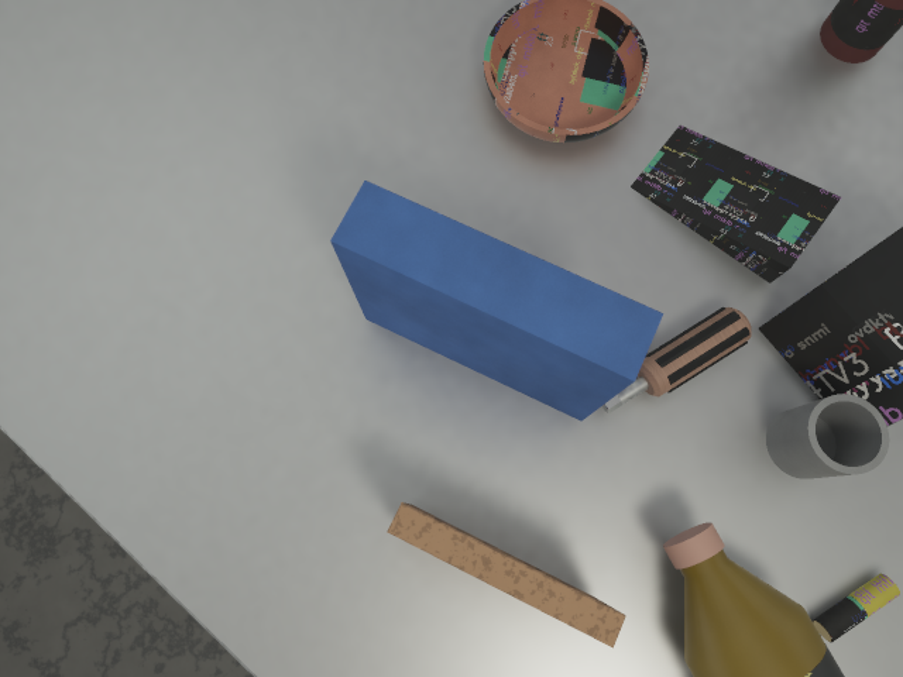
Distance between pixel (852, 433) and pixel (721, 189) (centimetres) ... 17
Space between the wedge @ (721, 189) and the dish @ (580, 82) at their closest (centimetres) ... 3
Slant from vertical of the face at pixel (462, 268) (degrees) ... 90
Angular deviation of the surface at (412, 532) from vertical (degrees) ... 90
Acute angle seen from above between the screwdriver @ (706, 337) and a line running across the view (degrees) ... 32
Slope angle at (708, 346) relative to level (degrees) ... 8
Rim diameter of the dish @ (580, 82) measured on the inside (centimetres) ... 11
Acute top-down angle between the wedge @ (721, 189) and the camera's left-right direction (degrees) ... 39
